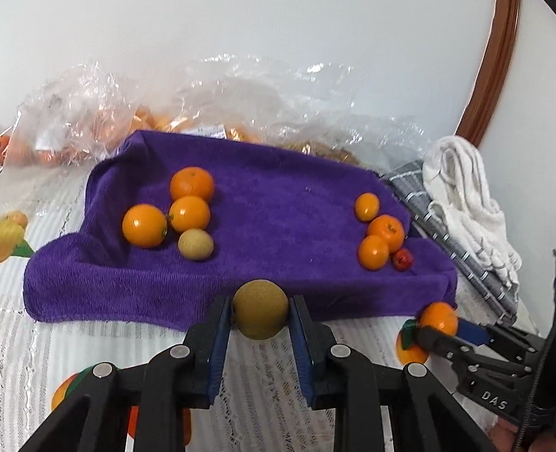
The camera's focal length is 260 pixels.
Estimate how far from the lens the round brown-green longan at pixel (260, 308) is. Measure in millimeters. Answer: 110 mm
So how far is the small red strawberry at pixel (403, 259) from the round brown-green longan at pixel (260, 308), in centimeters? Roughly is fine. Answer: 20 cm
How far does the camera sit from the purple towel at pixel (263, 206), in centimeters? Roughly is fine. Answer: 27 cm
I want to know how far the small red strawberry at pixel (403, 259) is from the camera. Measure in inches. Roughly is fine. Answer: 10 in
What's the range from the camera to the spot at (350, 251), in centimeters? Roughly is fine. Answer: 25 cm
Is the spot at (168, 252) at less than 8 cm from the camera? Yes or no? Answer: No
